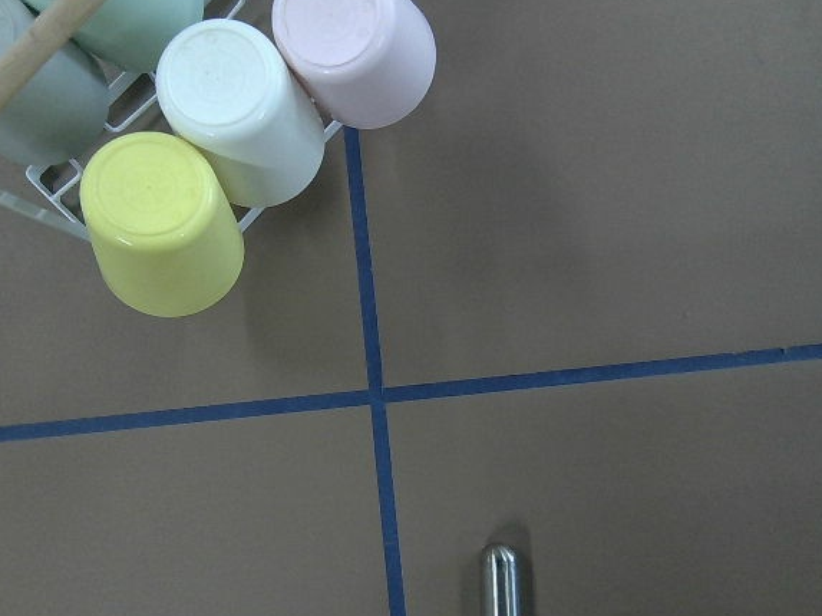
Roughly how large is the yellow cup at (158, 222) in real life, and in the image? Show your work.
Real span ~ 9.3 cm
Edge pixels: (125, 135), (193, 312)
Apparent span = sqrt((193 - 125)**2 + (312 - 135)**2) = 190 px
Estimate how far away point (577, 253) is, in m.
0.438
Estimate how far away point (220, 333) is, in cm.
43.7
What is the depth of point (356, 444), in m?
0.429
